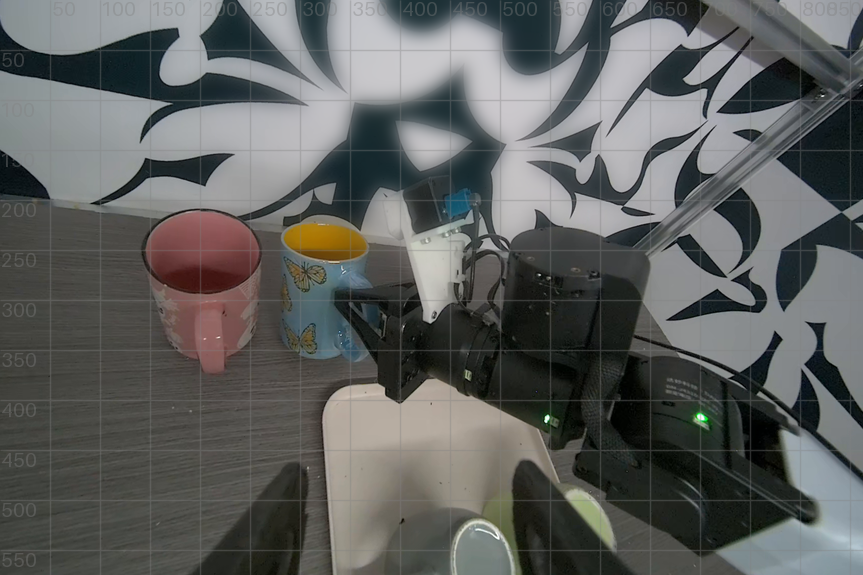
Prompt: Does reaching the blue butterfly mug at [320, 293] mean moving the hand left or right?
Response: left

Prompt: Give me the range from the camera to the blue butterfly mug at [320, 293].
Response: about 29.7 centimeters

